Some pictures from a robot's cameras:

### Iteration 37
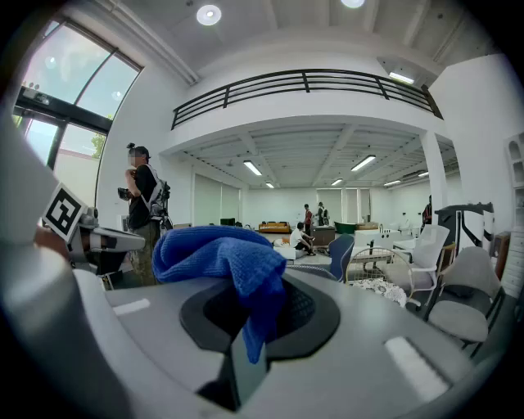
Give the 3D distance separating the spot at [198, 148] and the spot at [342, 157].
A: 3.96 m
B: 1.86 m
A: 3.96 m
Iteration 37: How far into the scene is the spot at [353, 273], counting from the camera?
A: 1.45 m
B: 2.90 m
A: 1.45 m

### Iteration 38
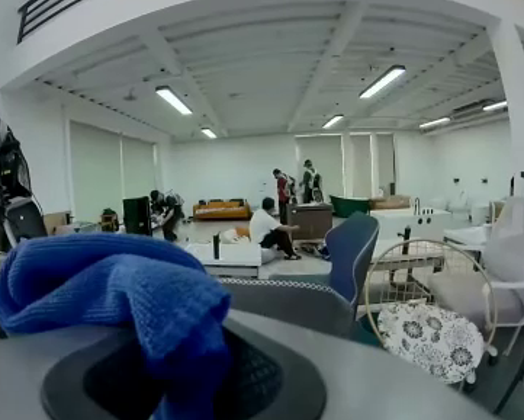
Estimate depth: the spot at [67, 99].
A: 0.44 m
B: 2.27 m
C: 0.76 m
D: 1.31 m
B: 2.27 m
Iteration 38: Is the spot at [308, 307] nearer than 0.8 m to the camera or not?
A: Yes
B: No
A: Yes
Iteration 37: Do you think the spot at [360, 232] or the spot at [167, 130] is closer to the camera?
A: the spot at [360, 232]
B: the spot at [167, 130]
B: the spot at [167, 130]

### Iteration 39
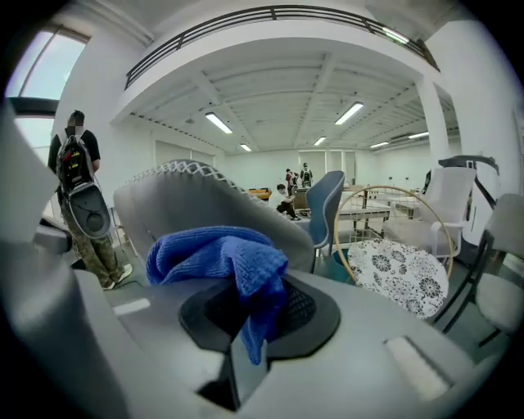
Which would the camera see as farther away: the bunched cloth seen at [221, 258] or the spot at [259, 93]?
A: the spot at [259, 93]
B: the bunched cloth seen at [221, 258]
A: the spot at [259, 93]
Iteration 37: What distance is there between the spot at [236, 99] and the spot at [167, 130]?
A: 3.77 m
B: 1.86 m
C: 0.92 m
B: 1.86 m
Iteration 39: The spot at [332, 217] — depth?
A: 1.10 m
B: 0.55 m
B: 0.55 m
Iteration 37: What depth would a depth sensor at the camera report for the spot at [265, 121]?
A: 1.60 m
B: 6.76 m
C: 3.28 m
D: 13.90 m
A: 1.60 m
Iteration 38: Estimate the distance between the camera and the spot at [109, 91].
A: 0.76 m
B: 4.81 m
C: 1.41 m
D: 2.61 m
D: 2.61 m
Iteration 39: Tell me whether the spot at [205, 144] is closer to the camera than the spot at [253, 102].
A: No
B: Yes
A: No
